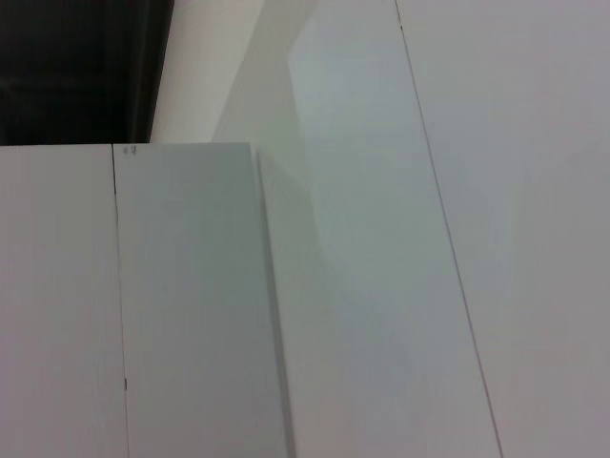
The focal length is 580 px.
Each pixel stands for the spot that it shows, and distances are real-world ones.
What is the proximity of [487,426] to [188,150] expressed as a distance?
41.89 inches

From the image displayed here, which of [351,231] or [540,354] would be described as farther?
[351,231]

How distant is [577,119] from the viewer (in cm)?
46.2

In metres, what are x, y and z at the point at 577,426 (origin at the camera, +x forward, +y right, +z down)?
(0.473, 0.216, 0.158)

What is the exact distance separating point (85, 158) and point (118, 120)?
3.083 m

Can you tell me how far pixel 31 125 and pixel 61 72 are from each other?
47.3cm

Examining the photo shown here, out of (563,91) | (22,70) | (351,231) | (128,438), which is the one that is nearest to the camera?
(563,91)

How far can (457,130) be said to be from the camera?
0.605 meters

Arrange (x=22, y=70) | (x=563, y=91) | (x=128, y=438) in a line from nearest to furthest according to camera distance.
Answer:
1. (x=563, y=91)
2. (x=128, y=438)
3. (x=22, y=70)

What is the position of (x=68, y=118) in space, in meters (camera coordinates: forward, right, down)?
(4.217, -1.761, -0.813)

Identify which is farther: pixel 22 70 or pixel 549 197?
pixel 22 70

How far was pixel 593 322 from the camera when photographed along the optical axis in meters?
0.457

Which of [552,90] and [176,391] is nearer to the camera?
[552,90]

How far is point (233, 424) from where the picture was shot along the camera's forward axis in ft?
4.184

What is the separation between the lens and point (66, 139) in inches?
171.64

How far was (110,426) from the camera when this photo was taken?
1239mm

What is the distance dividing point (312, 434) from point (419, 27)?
0.753 m

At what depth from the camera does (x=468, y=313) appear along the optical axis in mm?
601

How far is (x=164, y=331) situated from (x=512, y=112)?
0.993 m

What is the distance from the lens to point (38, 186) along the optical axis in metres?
1.338

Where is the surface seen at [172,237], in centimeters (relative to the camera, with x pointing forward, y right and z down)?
(137.0, -33.0, 1.4)

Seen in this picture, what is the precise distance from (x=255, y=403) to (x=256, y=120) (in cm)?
64.1

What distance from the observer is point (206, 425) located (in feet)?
4.164
